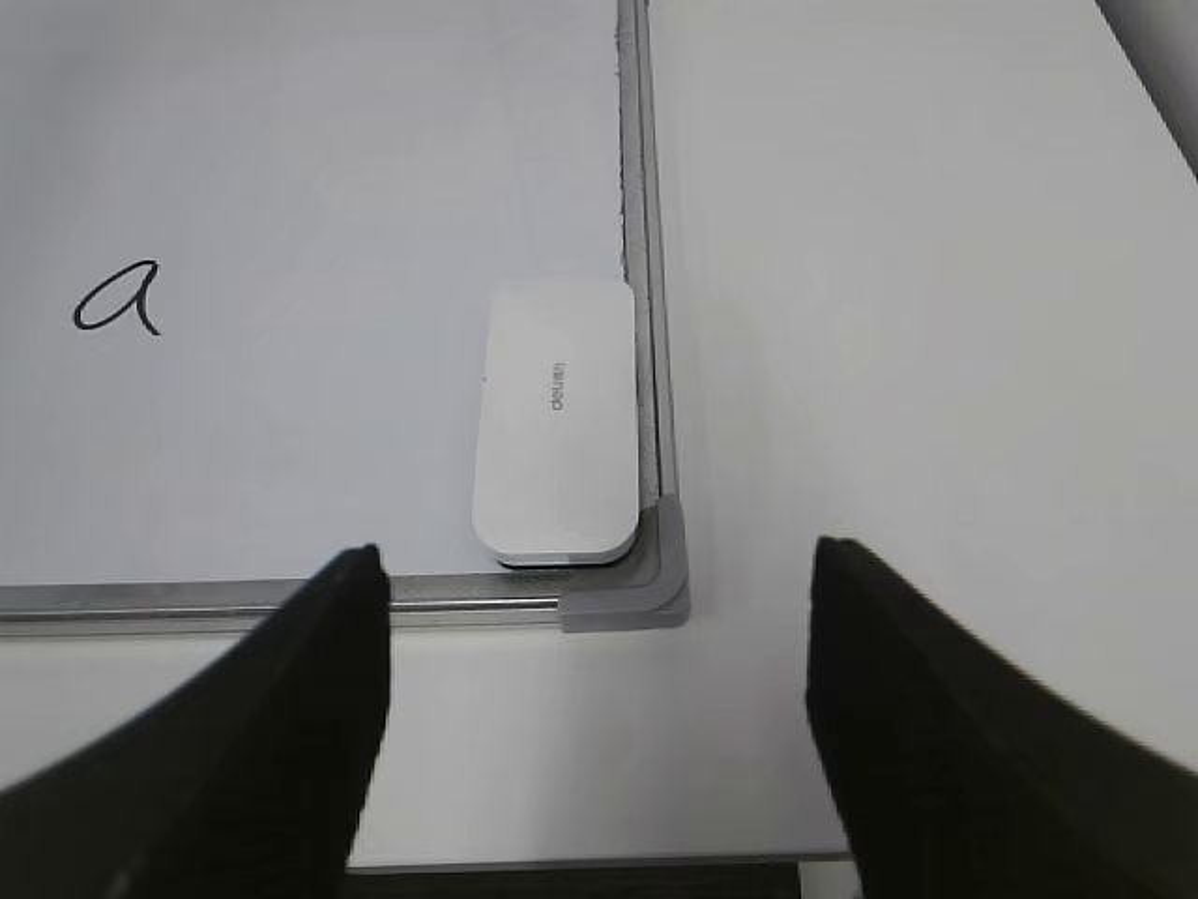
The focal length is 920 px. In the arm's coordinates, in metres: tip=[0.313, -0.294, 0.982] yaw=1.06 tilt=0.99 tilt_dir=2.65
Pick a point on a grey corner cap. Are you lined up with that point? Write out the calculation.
Grey corner cap: at (639, 594)
Spot straight below the gripper: (608, 838)
Error right in the picture ≈ 0.013 m
Error up in the picture ≈ 0.077 m
Picture right, in the arm's axes = (cos(yaw), sin(yaw)) = (cos(1.06), sin(1.06)) = (0.489, 0.872)
Picture up, in the arm's axes = (-sin(yaw), cos(yaw)) = (-0.872, 0.489)
Move = error right * picture right + error up * picture up = 0.013 * (0.489, 0.872) + 0.077 * (-0.872, 0.489) = (-0.061, 0.049) m
Target = tip + move = (0.313, -0.294) + (-0.061, 0.049) = (0.252, -0.245) m
Distance to move = sqrt((-0.061)^2 + 0.049^2) = 0.078 m
Lined up (within 0.02 m)? 0.078 >= 0.02, so no
